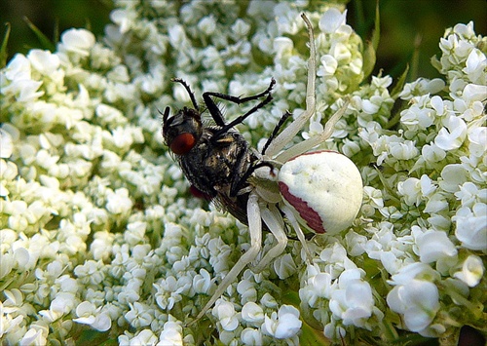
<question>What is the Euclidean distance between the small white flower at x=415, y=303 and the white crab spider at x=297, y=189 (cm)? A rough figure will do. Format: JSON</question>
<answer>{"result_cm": 1}</answer>
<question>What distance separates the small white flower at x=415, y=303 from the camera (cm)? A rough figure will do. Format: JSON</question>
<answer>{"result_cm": 5}</answer>
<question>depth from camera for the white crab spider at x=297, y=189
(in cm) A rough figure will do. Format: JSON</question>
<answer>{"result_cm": 6}</answer>
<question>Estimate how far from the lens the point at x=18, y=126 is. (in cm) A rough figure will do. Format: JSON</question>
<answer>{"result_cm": 7}</answer>
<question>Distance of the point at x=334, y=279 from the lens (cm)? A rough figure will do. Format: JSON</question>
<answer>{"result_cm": 6}</answer>
